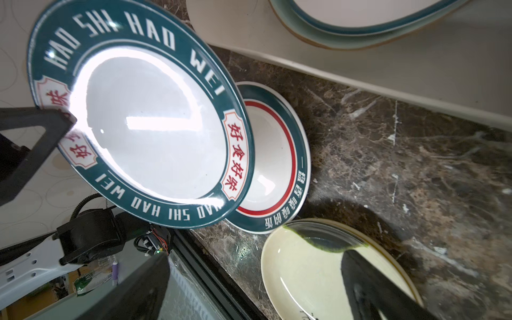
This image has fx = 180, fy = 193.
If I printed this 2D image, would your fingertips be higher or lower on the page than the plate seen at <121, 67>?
lower
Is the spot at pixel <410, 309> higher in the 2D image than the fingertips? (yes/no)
no
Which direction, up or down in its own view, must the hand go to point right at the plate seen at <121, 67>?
up
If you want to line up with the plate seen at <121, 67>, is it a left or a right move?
left
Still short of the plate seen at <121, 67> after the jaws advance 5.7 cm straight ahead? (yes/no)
yes
